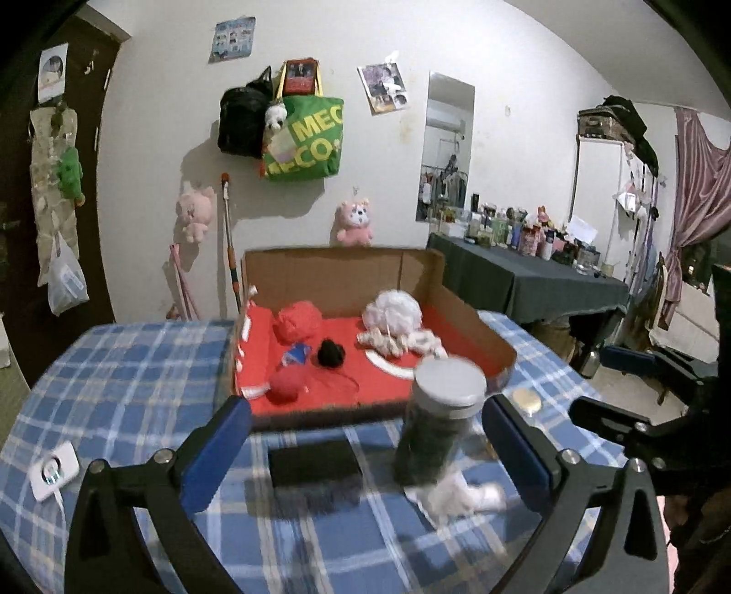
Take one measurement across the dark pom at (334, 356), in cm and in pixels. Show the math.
Actual span ~ 4.0 cm
Edge pixels: (318, 348), (344, 361)
Apparent span = sqrt((344 - 318)**2 + (361 - 348)**2) = 29 px
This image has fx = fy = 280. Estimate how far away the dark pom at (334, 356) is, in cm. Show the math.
Distance from the camera = focal length * actual span / apparent span = 280 * 4.0 / 29 = 38.6 cm
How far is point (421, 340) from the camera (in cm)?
46.6
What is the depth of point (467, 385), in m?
0.192
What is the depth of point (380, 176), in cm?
125.6
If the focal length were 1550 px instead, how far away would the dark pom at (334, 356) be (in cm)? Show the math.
Distance from the camera = focal length * actual span / apparent span = 1550 * 4.0 / 29 = 213.8 cm
